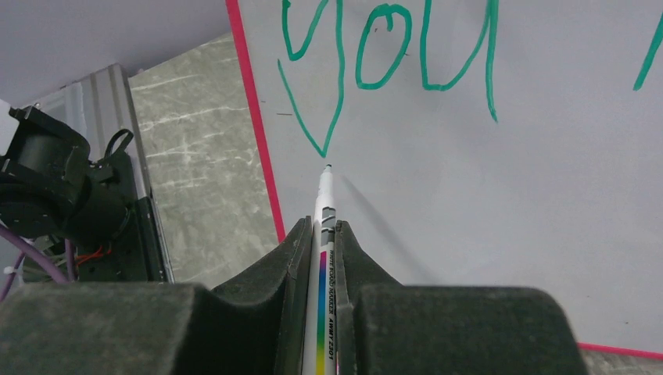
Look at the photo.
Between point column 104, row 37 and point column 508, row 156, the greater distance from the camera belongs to point column 104, row 37.
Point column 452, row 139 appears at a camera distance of nineteen centimetres.
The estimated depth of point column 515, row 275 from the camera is twenty-three centimetres.
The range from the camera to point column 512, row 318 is three centimetres.
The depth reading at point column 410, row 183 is twenty-one centimetres.
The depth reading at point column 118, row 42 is fifty-two centimetres.
